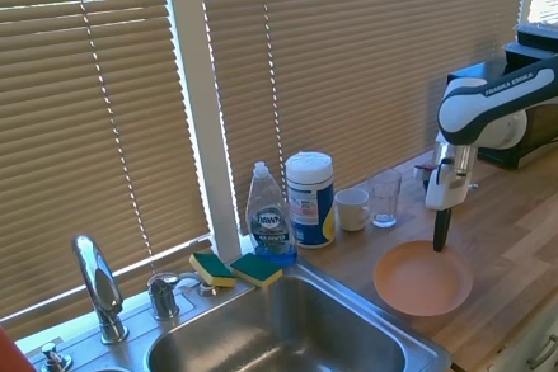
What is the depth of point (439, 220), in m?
1.044
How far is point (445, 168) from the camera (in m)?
0.978
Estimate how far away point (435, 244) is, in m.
1.063
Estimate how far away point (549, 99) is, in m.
0.776
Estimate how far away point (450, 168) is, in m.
0.997
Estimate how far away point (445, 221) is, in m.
1.038
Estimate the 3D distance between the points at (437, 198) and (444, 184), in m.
0.029
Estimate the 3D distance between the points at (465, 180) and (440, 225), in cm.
12.7
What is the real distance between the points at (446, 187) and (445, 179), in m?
0.016
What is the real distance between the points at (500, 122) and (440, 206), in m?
0.186
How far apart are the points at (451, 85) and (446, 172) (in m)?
0.174
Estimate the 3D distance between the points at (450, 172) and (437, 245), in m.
0.175
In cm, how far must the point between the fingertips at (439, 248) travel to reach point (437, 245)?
1.1
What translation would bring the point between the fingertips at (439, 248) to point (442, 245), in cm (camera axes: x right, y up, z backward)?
0.5, 0.6, 1.4
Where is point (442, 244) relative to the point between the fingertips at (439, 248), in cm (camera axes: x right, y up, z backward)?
0.5, 0.9, 1.5
